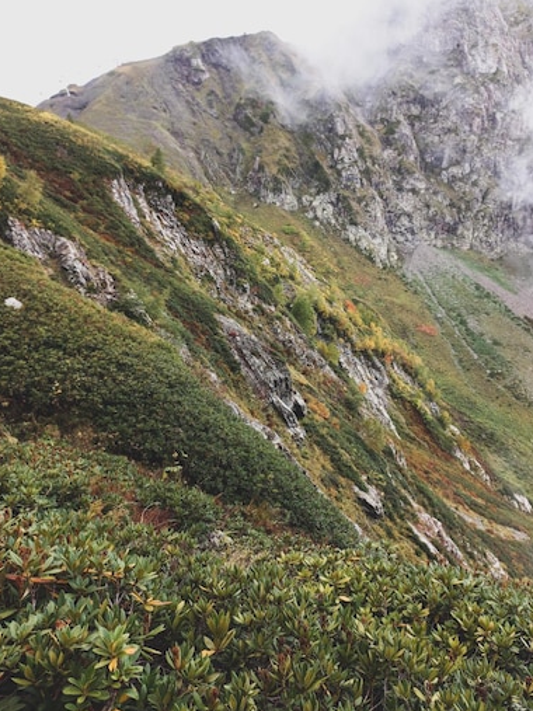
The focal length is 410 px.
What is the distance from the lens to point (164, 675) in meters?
3.73

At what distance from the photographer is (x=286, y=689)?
13.3 ft

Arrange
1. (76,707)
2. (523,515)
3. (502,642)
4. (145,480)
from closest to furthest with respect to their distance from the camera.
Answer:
(76,707), (502,642), (145,480), (523,515)

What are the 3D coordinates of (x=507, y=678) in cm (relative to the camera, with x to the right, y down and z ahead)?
(260, 345, 468)

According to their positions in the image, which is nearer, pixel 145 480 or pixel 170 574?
pixel 170 574

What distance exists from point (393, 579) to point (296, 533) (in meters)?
9.22

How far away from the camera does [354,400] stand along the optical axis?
42602mm

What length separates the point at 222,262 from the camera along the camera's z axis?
139 feet

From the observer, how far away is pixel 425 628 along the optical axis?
541cm

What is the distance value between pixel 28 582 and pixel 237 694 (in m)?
2.12

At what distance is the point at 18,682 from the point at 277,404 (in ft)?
82.7

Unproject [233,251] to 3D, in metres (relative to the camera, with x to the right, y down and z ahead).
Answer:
(-3.63, -11.55, 43.94)

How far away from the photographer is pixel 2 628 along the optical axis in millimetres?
3549

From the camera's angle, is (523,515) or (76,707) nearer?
(76,707)

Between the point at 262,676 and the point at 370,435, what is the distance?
3452 centimetres

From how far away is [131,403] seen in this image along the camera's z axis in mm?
15500

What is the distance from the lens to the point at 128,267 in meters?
29.3

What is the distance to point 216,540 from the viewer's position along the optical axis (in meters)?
11.4

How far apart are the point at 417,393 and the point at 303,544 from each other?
2436 inches

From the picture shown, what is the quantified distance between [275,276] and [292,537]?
4650 centimetres

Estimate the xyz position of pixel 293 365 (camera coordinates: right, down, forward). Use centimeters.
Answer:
(257, 78, 3847)

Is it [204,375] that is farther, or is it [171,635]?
[204,375]

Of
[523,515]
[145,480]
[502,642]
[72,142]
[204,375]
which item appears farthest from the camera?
[523,515]
